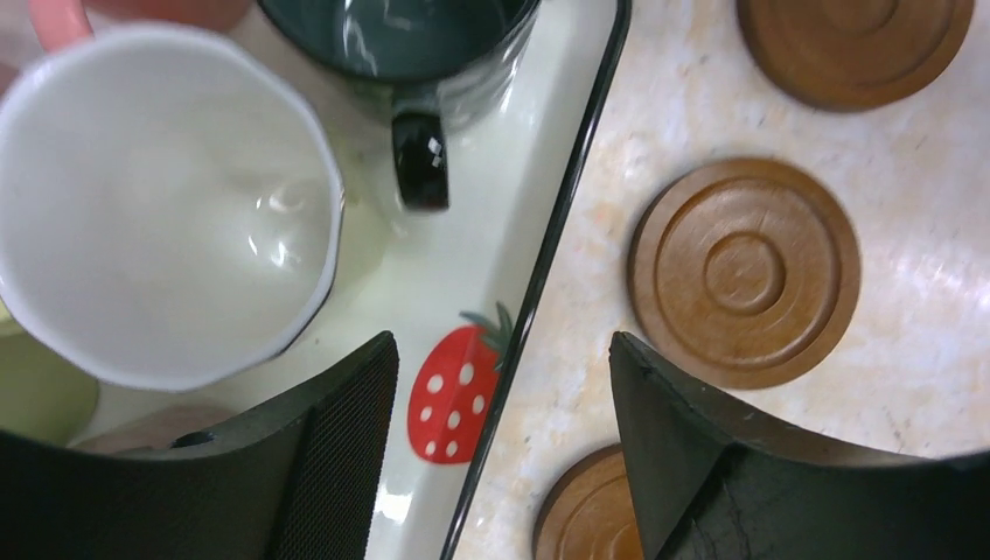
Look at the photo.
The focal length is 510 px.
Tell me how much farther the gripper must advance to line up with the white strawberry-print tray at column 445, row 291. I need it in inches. About 2.6 in.
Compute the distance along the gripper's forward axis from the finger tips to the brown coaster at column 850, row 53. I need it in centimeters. About 15.1 cm.
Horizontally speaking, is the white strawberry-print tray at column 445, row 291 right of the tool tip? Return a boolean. False
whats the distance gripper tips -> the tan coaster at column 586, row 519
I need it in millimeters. About 136 mm.
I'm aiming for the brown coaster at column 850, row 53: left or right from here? Right.
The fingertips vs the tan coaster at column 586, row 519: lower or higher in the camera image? Higher.
